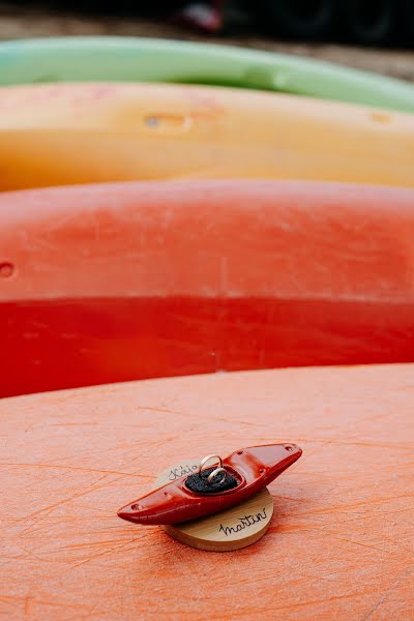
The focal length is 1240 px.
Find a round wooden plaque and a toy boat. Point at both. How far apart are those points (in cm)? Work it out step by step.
Round wooden plaque: pixel (222, 523), depth ≈ 101.4 cm
Toy boat: pixel (213, 485), depth ≈ 100.7 cm
Gap across the image ≈ 3.2 cm
Depth gap = 101.4 − 100.7 = 0.7 cm
Distance = √(gap across the image² + depth gap²) = √(3.2² + 0.7²) = 3.3 cm
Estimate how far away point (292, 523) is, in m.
1.044
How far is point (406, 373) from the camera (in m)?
1.331
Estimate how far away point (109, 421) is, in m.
1.190
